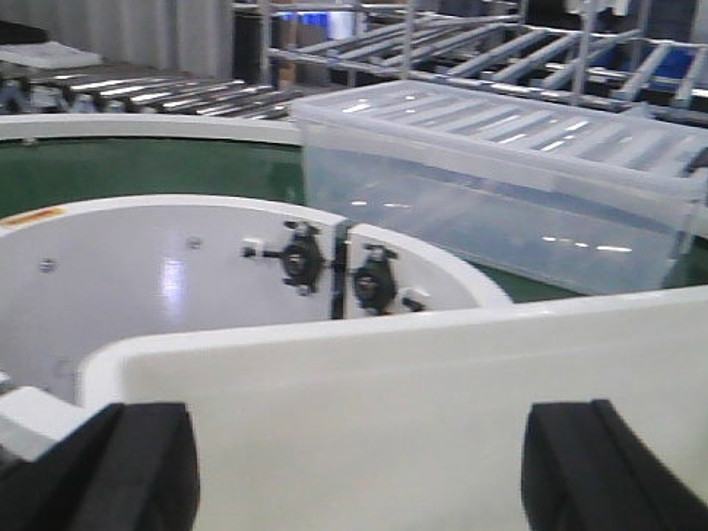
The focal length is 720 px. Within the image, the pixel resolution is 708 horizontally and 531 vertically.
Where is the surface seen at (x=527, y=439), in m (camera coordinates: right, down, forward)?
(0.030, 0.030, 0.123)

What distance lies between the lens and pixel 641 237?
2.877ft

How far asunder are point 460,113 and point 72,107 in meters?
1.442

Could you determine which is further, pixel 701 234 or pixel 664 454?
pixel 701 234

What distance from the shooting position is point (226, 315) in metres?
1.092

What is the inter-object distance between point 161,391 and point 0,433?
33.1cm

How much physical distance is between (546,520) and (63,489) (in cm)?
7.0

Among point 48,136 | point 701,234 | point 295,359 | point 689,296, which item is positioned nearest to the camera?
point 295,359

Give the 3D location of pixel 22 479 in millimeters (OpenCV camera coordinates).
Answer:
(-45, 29, 99)

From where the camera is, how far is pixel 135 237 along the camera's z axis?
3.386ft

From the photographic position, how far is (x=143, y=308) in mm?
1055

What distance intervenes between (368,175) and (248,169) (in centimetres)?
41.2

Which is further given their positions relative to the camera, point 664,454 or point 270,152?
point 270,152

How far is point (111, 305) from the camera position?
1.027 meters

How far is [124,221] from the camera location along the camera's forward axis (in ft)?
3.346

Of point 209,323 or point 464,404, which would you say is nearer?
point 464,404

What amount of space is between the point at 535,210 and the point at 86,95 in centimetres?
162.7

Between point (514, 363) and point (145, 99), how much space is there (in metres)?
1.978

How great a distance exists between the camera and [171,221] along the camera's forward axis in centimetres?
104.9

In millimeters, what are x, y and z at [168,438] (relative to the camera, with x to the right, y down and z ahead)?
(-29, 27, 113)

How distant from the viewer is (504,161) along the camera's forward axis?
3.067ft

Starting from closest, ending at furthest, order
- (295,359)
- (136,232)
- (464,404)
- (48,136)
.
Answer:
1. (295,359)
2. (464,404)
3. (136,232)
4. (48,136)

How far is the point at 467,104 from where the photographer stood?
1237 mm
